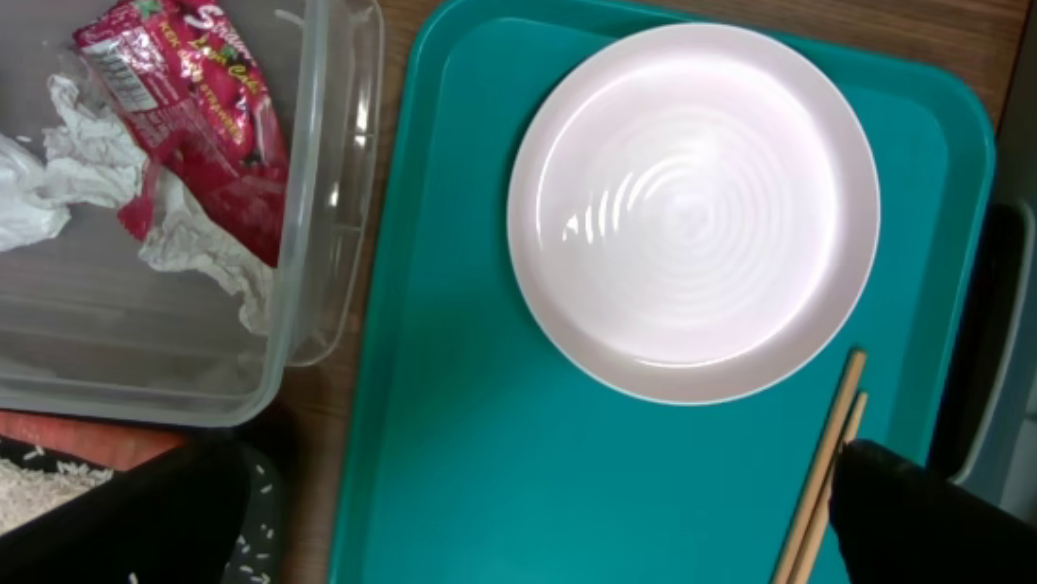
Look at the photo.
**Question:** I'm curious how wide the plate located at (x=694, y=199) is. [mm]
**Answer:** Somewhere near 188 mm.

**Question:** the depth at the plate located at (x=694, y=199)? [mm]
**Answer:** Depth: 316 mm.

